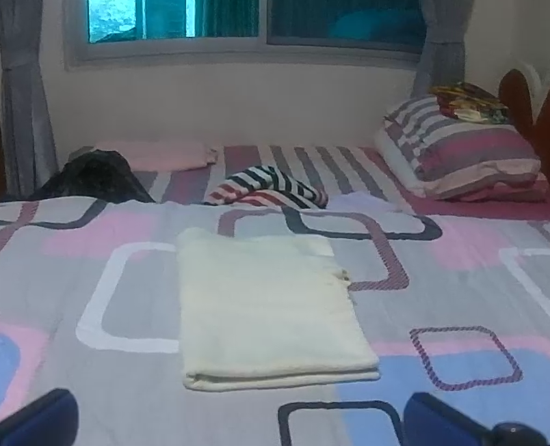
Which of point (434, 50) and point (101, 390) is at the front, depth-wise?
Point (101, 390).
Please determine whether point (213, 276) is closer to the camera than point (353, 124). True or false?
True.
0.76 meters — is point (477, 359) closer than that to the camera? True or false?
True.
Which is farther from the spot the photo was taken from, point (469, 33) or point (58, 294)?
Point (469, 33).
Could you tell me how far apart point (101, 390) and point (469, 33) really are?
2.376 meters.
